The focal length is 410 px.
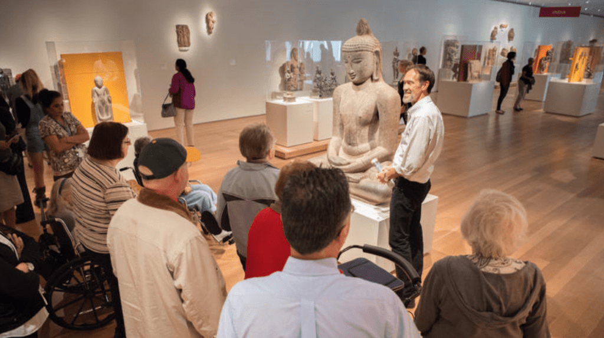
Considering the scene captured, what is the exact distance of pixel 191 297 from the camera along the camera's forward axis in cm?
156

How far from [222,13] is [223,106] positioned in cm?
224

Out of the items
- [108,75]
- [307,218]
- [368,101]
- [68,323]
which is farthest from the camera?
[108,75]

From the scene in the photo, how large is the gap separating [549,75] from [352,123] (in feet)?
42.6

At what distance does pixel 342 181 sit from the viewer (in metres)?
1.05

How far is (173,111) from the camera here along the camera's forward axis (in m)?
7.12

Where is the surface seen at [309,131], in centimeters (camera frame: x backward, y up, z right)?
(-808, 74, 15)

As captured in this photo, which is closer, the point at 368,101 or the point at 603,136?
the point at 368,101

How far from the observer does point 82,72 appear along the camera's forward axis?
18.9ft

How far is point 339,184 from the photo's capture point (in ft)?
3.37

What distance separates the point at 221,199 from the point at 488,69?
11.4m

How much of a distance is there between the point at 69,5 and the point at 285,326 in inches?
343

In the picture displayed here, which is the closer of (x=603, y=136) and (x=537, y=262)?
(x=537, y=262)

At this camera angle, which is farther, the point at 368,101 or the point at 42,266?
the point at 368,101

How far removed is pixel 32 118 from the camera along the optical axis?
188 inches

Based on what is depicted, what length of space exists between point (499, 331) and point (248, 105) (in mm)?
9968

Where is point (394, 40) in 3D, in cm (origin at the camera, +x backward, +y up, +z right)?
(-1362, 430, 311)

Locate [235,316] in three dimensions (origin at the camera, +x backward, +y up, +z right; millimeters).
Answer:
(-975, -353, -160)

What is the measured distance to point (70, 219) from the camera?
310 cm

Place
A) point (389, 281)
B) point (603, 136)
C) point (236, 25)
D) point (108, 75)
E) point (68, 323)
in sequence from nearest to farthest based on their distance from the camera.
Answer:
point (389, 281)
point (68, 323)
point (108, 75)
point (603, 136)
point (236, 25)

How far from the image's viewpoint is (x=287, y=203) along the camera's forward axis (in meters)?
1.04

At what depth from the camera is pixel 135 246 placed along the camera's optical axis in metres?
1.61

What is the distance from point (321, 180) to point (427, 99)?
2.07 m
